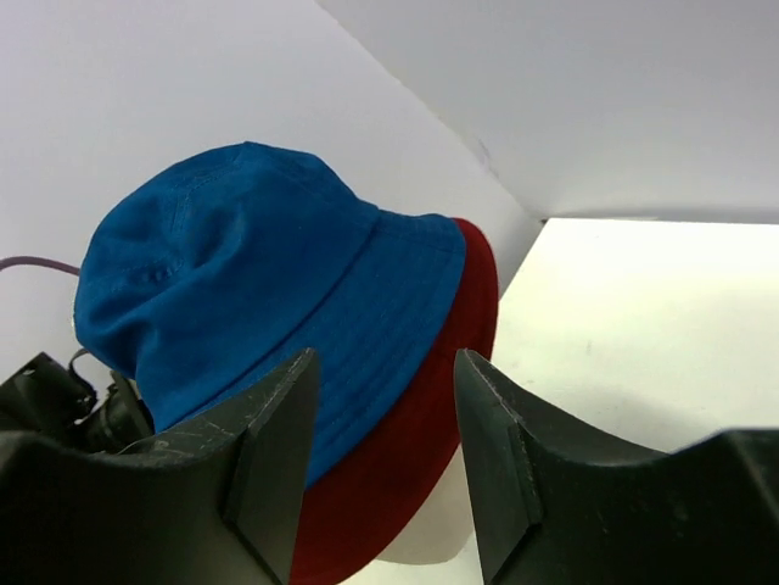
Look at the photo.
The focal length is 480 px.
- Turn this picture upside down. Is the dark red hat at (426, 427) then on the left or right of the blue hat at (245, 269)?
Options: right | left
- left
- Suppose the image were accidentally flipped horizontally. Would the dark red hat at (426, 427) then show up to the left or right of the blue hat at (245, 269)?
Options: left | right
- left
